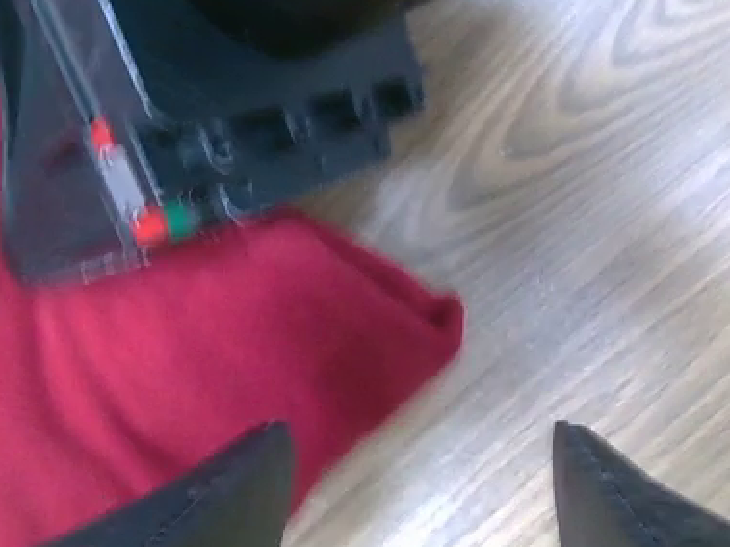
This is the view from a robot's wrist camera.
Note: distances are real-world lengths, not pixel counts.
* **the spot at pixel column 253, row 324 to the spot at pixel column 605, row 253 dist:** 10.2 centimetres
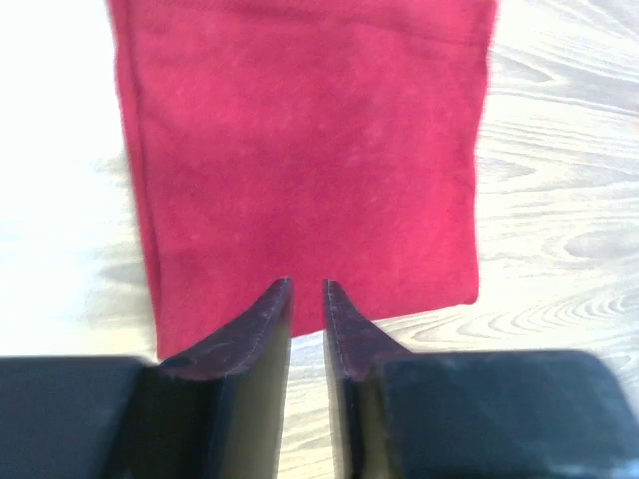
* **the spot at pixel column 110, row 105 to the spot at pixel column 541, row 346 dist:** 41.0 centimetres
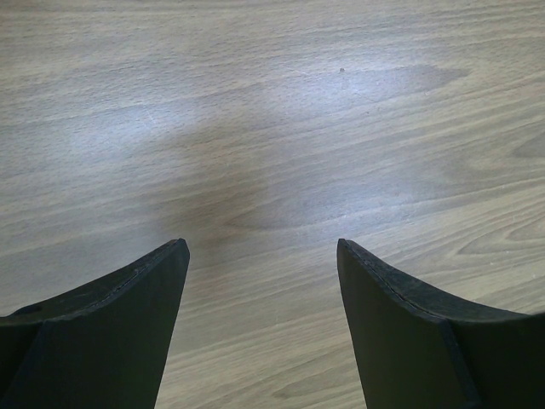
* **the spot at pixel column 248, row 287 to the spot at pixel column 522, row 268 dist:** 22.5 centimetres
